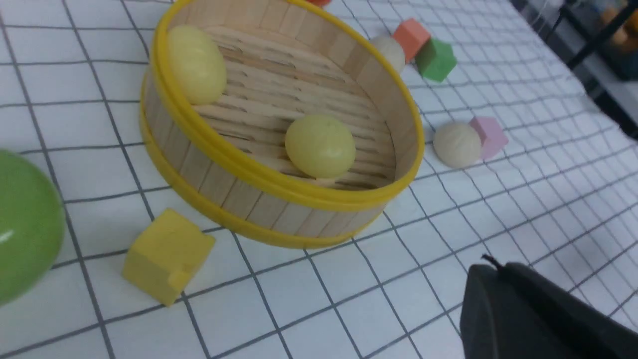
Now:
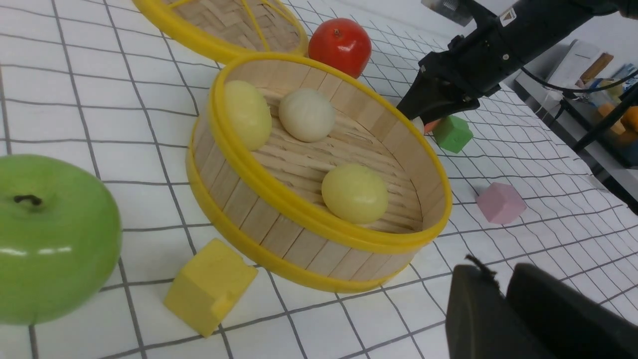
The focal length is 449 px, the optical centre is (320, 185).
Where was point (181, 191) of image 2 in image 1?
[135, 152]
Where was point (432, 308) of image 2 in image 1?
[404, 256]
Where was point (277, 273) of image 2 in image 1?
[242, 234]
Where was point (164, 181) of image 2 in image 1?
[116, 143]
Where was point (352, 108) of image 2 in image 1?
[323, 44]
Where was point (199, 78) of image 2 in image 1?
[150, 17]
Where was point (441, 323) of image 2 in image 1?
[413, 271]
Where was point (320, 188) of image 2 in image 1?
[284, 141]
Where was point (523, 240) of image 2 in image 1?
[503, 175]
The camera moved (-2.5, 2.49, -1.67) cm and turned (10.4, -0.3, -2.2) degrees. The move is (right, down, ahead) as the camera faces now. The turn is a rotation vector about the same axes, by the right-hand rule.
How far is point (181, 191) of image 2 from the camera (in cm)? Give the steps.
In image 1: (135, 152)
Lens distortion: small
With the camera's turn undone = (135, 152) rotated by (-10.4, 0.3, 2.2) degrees = (137, 227)
Shift in x = 137 - 181 = -44 px
Pixels from centre = 137 - 320 = -183 px
Depth = (focal length * move right - pixels from centre * move ahead) / shift = (449 * (-2.5) - (-183) * (-1.67)) / (-44) = (-1122.5 - 305.61) / (-44) = -1428.11 / (-44) = 32.5 cm
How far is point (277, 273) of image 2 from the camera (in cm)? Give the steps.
In image 1: (242, 234)
Lens distortion: small
With the camera's turn undone = (242, 234) rotated by (-10.4, 0.3, 2.2) degrees = (238, 316)
Shift in y = 316 - 273 = 43 px
Pixels from centre = 316 - 185 = 131 px
Depth = (focal length * move down - pixels from centre * move ahead) / shift = (449 * 2.49 - 131 * (-1.67)) / 43 = (1118.01 - (-218.77)) / 43 = 1336.78 / 43 = 31.1 cm
